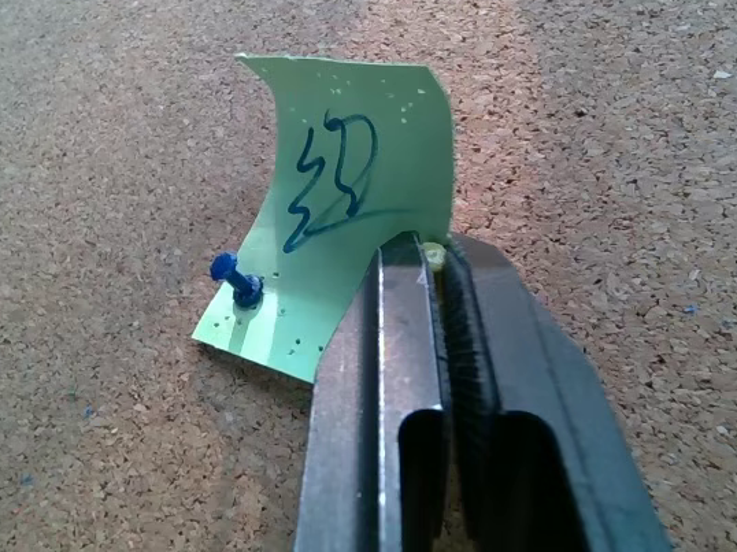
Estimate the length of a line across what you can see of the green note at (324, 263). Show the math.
True size: about 6.3 cm
Endpoints: (305, 380), (357, 64)
Apparent size = sqrt((357 - 305)^2 + (380 - 64)^2) = 320 px
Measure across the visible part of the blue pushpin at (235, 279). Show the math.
True size: about 1.4 cm
Endpoints: (213, 258), (259, 302)
Apparent size = sqrt((259 - 213)^2 + (302 - 258)^2) = 64 px
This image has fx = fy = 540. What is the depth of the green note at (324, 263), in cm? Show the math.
Distance from the camera = focal length * true size / apparent size = 540 * 6.3 / 320 = 10.6 cm
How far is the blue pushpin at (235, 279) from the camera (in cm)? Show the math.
Distance from the camera = focal length * true size / apparent size = 540 * 1.4 / 64 = 11.8 cm
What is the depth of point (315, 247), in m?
0.118
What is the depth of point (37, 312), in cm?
13.5
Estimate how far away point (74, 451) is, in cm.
11.4
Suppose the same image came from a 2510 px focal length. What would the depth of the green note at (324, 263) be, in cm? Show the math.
Distance from the camera = focal length * true size / apparent size = 2510 * 6.3 / 320 = 49.4 cm
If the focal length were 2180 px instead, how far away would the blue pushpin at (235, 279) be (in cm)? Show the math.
Distance from the camera = focal length * true size / apparent size = 2180 * 1.4 / 64 = 47.7 cm
